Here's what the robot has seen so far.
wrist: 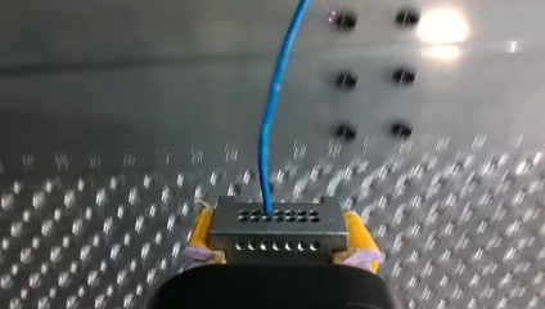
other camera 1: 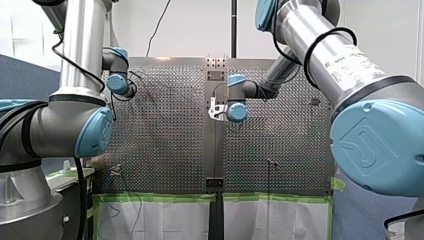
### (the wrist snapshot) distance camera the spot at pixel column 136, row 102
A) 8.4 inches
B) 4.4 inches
A

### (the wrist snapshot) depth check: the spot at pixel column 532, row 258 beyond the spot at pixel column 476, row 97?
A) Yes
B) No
A

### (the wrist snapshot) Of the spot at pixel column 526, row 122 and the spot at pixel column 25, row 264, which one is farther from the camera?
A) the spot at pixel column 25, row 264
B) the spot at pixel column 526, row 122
A

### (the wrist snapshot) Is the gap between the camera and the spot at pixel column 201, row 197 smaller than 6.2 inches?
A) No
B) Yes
A

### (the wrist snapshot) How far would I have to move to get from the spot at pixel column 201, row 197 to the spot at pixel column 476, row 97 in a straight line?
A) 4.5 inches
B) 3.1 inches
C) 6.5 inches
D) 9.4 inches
C

